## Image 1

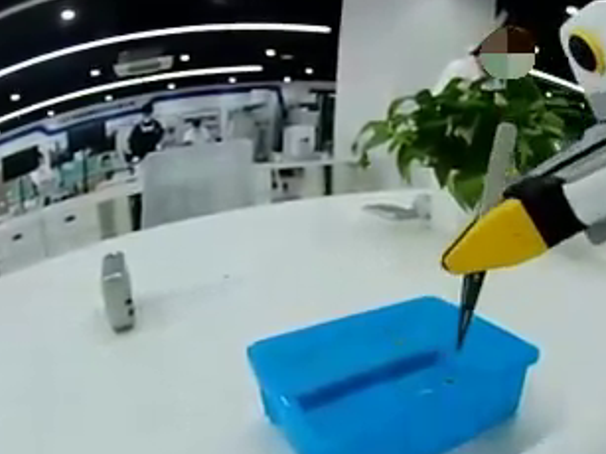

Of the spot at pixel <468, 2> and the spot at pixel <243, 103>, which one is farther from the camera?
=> The spot at pixel <243, 103>.
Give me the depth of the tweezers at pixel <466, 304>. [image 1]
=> Approx. 0.20 metres.
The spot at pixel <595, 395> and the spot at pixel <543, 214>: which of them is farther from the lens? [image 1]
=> The spot at pixel <595, 395>.
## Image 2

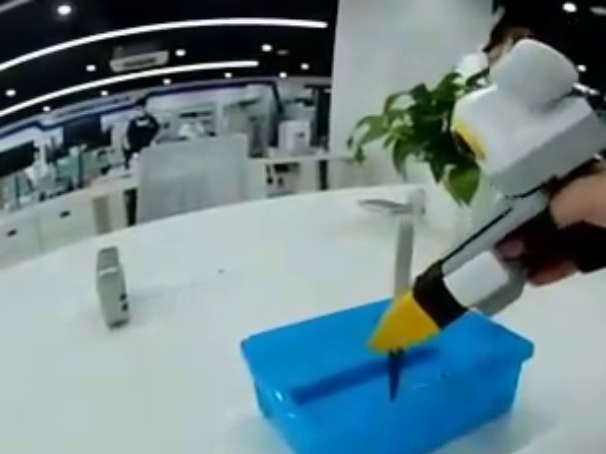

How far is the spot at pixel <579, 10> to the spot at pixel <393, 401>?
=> Approx. 4.15 metres.
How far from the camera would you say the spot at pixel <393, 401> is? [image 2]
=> Approx. 0.19 metres.
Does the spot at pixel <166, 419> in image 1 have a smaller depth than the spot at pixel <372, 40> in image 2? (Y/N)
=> Y.
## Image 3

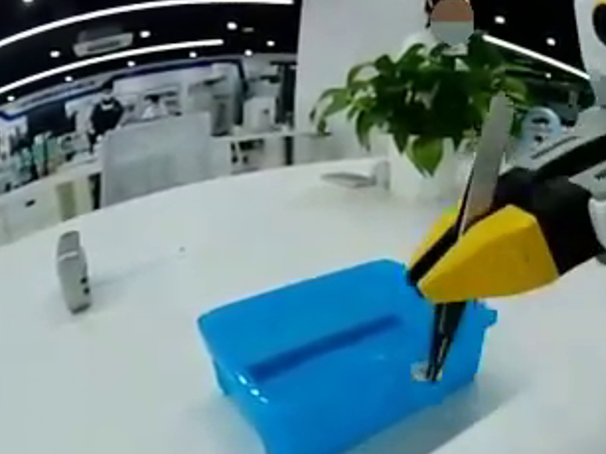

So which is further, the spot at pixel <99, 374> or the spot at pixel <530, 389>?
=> The spot at pixel <99, 374>.
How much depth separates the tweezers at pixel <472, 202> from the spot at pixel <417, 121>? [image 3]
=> Approx. 0.54 metres.
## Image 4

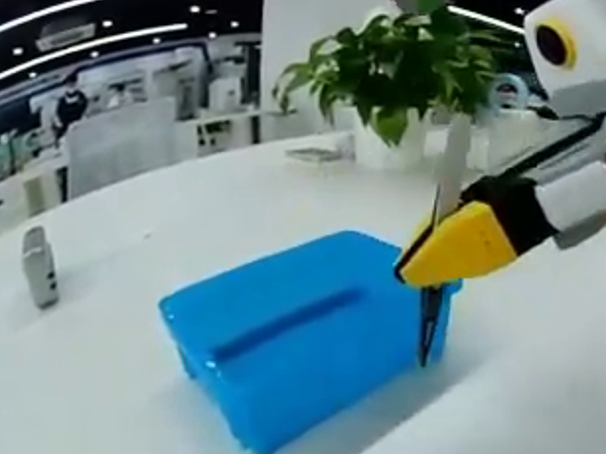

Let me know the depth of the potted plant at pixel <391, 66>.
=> Approx. 0.64 metres.
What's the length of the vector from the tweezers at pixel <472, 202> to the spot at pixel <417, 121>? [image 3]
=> Approx. 0.58 metres.
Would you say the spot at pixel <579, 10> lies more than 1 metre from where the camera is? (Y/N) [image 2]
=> Y.
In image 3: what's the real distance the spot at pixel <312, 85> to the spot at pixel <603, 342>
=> Approx. 3.07 metres.
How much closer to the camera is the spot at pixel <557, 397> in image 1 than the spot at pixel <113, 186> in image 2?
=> 2.08 metres.
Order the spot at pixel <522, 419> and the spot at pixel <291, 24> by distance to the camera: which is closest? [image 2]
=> The spot at pixel <522, 419>.
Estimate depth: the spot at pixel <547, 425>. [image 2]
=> Approx. 0.22 metres.
